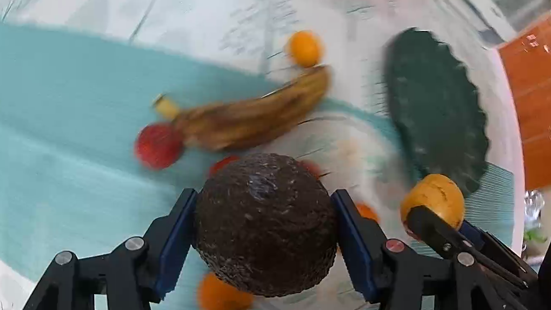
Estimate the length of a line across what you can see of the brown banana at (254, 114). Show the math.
Real size ≈ 3.4 cm
Edge pixels: (250, 99), (264, 143)
Apparent size = √((264 − 250)² + (143 − 99)²) = 46 px
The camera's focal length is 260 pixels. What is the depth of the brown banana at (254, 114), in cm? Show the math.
Distance from the camera = focal length × real size / apparent size = 260 × 3.4 / 46 = 19.2 cm
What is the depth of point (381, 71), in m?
0.28
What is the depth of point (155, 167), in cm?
17.4
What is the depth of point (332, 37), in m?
0.27
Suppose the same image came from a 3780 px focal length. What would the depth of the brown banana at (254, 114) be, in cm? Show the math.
Distance from the camera = focal length × real size / apparent size = 3780 × 3.4 / 46 = 279.4 cm
